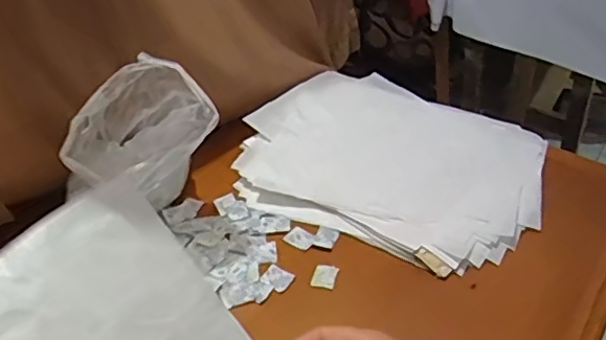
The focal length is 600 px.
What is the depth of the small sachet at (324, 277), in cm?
78.4
